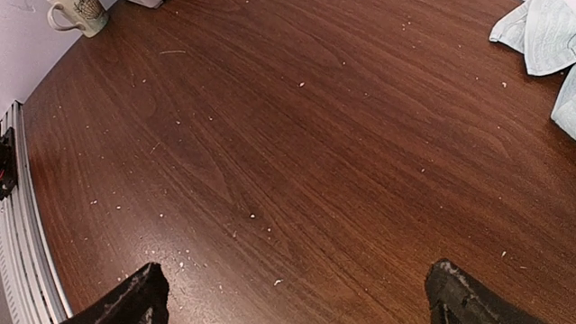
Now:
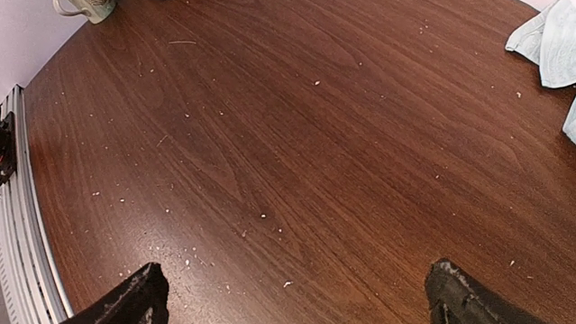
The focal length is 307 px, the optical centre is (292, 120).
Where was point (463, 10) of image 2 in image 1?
[446, 4]
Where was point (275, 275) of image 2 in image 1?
[265, 274]
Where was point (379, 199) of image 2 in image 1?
[365, 194]
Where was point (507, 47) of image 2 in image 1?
[490, 38]
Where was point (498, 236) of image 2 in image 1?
[488, 227]
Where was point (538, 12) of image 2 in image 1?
[522, 1]
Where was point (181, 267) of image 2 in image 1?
[176, 269]
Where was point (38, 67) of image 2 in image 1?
[35, 82]
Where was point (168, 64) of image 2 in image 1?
[159, 74]
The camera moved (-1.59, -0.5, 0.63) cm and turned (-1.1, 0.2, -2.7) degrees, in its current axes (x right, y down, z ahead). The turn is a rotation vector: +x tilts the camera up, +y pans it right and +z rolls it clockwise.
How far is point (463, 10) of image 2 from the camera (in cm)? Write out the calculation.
Match in image 1: (446, 4)
Lens distortion: too large to triangulate
Depth ≈ 33.6 cm
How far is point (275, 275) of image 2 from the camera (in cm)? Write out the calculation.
Match in image 1: (265, 274)
Lens distortion: too large to triangulate
Depth ≈ 24.2 cm
